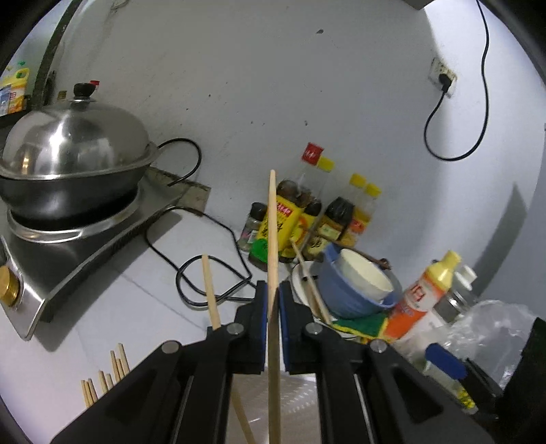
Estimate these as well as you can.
[INFO] the spot at pixel column 277, row 406 depth value: 8.8cm.
[INFO] nearer item, the spot at pixel column 200, row 282 vs the spot at pixel column 396, row 180: The spot at pixel column 200, row 282.
[INFO] foreground pick, the spot at pixel column 312, row 325 vs the spot at pixel column 421, row 91: The spot at pixel column 312, row 325.
[INFO] the spot at pixel column 396, row 180 to the spot at pixel column 335, row 102 straight line: 23.5cm.
